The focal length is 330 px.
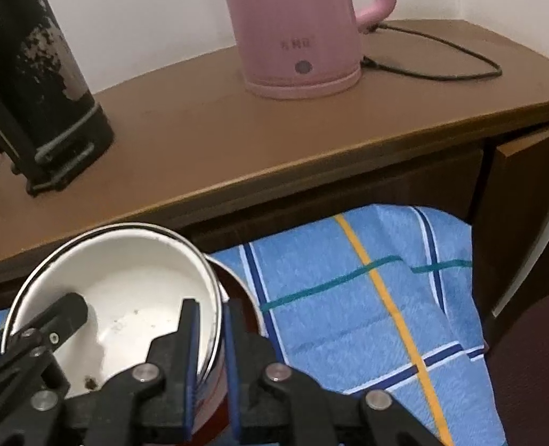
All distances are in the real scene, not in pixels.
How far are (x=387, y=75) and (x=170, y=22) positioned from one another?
37.6 cm

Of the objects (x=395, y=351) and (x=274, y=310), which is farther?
(x=274, y=310)

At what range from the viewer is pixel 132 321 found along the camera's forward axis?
15.5 centimetres

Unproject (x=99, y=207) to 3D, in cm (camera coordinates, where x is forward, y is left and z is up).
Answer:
(24.7, 14.6, 1.4)

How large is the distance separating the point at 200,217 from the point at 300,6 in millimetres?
222

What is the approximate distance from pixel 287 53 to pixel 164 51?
0.325 metres

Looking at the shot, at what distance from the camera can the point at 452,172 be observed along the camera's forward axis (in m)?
0.308

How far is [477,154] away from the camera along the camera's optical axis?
1.000 feet

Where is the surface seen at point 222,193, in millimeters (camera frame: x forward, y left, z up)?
(243, 39, 22)

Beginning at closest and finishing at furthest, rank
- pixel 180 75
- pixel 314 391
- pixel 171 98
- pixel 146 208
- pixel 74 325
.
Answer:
1. pixel 314 391
2. pixel 74 325
3. pixel 146 208
4. pixel 171 98
5. pixel 180 75

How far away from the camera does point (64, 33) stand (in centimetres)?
41.8

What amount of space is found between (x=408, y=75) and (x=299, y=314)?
0.999 ft

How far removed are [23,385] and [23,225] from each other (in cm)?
24.5

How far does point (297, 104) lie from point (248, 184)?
0.125 meters

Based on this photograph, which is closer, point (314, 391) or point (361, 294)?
point (314, 391)

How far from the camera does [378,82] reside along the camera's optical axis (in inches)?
13.08

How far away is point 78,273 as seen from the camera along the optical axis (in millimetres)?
145

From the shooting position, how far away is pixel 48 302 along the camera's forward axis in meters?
0.133

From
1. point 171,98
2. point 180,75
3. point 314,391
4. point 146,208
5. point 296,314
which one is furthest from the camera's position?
point 180,75

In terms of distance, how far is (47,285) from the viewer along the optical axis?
0.436ft

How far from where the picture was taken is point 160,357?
84 millimetres

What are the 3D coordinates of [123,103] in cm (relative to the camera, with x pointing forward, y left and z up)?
(41.8, 21.3, 17.7)

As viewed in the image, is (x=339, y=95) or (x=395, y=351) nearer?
(x=395, y=351)
